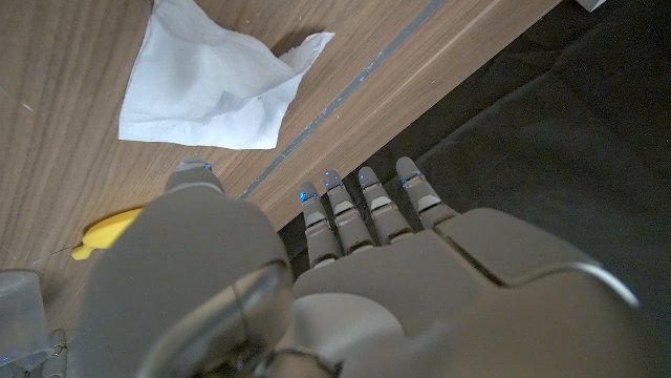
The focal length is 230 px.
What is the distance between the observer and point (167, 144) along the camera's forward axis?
0.226 metres

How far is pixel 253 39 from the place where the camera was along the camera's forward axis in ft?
0.589

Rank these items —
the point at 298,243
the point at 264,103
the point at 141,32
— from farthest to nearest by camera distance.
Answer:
the point at 298,243 → the point at 264,103 → the point at 141,32

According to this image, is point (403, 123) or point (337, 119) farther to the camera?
point (403, 123)

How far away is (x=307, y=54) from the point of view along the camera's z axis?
0.211 meters

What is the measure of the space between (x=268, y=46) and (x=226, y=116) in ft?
0.235

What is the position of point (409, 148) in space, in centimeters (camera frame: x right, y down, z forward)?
(17.0, -9.3, 50.2)

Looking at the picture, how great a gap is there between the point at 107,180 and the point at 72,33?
13.6 centimetres

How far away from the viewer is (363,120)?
1.275 feet

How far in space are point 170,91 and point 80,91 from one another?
0.167 ft

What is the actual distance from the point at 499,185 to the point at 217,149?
17.95 inches

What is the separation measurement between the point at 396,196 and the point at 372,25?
0.338 metres

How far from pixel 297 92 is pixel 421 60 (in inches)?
7.73

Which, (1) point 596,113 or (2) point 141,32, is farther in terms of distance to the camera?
(1) point 596,113

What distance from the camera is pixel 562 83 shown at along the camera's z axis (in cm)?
37.1

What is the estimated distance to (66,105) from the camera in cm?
15.8

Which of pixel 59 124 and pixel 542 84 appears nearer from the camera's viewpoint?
pixel 59 124

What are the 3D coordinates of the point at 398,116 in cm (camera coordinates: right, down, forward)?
(13.0, -13.8, 44.2)

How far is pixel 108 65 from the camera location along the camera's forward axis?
15.2cm

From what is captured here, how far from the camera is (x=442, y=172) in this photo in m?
0.465

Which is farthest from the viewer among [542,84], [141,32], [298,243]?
[298,243]

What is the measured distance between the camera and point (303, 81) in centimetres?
25.0

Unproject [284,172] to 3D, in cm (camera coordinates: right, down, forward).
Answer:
(-7.8, -3.6, 39.9)
